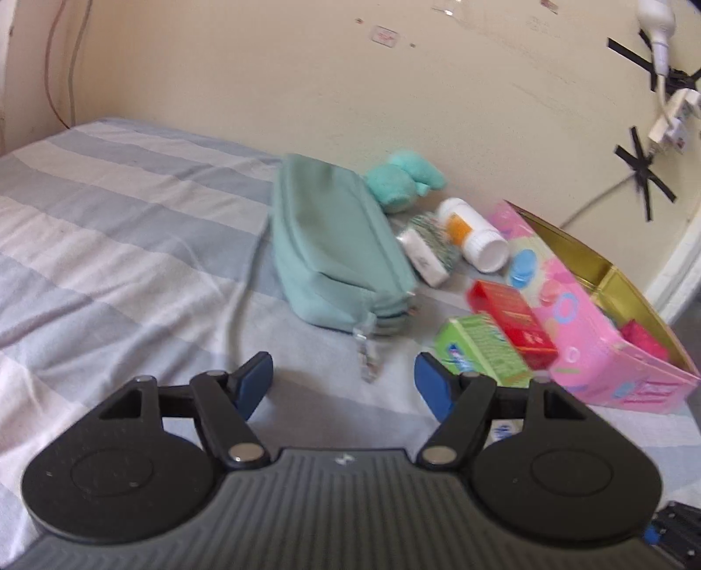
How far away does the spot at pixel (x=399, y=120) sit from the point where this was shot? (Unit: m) 0.411 metres
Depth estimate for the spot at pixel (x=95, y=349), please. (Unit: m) 0.132 metres
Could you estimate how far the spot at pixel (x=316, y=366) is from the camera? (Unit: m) 0.180 metres
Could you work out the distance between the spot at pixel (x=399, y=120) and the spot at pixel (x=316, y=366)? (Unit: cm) 36.9 centimetres
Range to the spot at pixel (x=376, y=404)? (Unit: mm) 171 millimetres
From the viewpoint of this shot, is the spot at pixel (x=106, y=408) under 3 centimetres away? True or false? false
